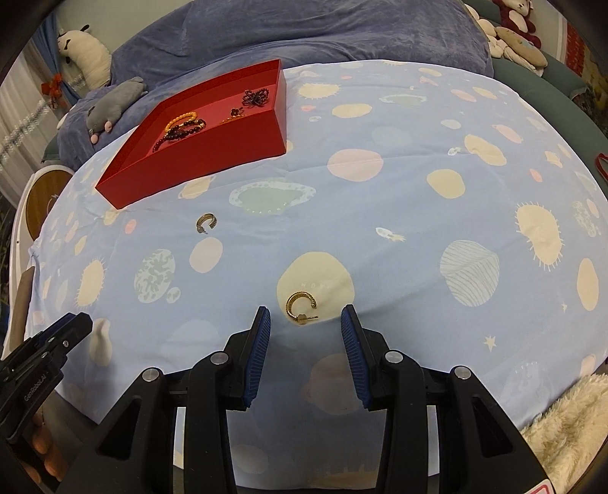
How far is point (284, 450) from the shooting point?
9.4 cm

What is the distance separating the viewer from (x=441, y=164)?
0.564ft

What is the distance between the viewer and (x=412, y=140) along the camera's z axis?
0.193 metres

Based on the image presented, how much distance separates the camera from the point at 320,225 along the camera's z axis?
0.526 feet

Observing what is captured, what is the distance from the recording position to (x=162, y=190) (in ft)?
0.736

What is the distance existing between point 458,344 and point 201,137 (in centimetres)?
24.8

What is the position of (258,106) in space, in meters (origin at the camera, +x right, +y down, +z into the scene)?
(-0.068, -0.215, 0.285)

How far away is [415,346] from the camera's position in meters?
0.110

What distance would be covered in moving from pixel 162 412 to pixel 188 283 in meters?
0.114

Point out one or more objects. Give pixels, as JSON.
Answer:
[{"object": "gold hoop earring", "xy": [300, 306]}, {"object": "fluffy white throw", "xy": [569, 425]}]

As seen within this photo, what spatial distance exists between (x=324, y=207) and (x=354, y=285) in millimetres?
64

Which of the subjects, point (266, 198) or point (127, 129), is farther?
point (127, 129)

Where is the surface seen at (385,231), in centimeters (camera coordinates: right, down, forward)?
(5.3, -1.6, 14.9)

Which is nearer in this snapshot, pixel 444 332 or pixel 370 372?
pixel 370 372

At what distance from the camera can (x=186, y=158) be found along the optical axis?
194 mm

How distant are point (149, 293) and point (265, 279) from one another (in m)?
0.103

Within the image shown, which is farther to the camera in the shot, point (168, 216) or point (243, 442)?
point (168, 216)

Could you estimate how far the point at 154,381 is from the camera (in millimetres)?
61
